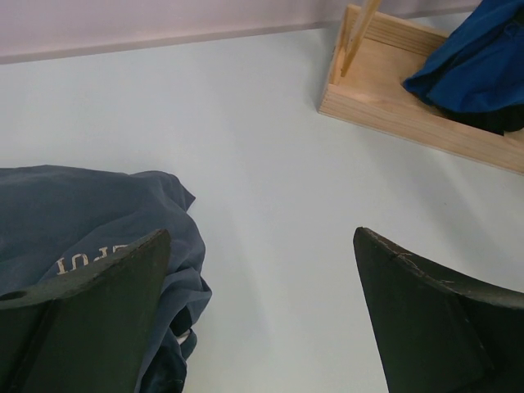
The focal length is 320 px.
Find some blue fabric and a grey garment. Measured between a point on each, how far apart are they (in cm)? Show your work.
Blue fabric: pixel (473, 74), depth ≈ 49.0 cm
Grey garment: pixel (66, 217), depth ≈ 32.7 cm
Gap in the image plane ≈ 56.9 cm
Depth gap = 49.0 - 32.7 = 16.3 cm
Total distance = √(gap in the image plane² + depth gap²) = √(56.9² + 16.3²) = 59.2 cm
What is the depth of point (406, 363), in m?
0.096
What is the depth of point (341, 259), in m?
0.424
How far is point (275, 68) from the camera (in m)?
0.565
